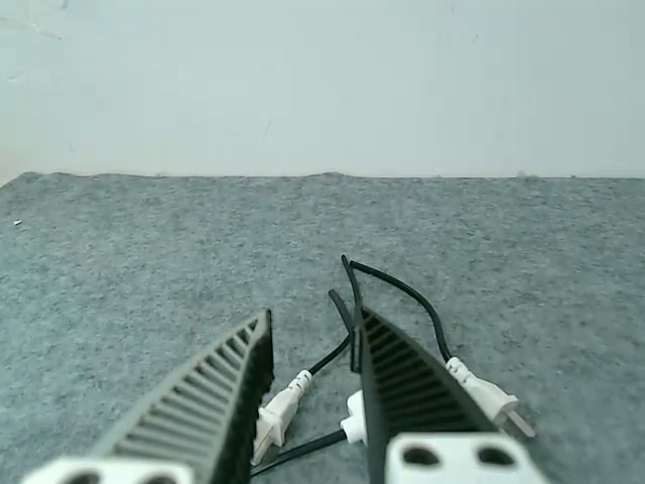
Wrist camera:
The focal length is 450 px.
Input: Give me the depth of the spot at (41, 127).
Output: 0.498 m
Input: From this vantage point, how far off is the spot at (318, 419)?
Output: 0.239 m
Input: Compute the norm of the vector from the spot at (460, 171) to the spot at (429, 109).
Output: 0.071 m
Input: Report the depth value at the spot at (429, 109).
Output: 0.421 m
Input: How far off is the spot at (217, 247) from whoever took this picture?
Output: 0.380 m
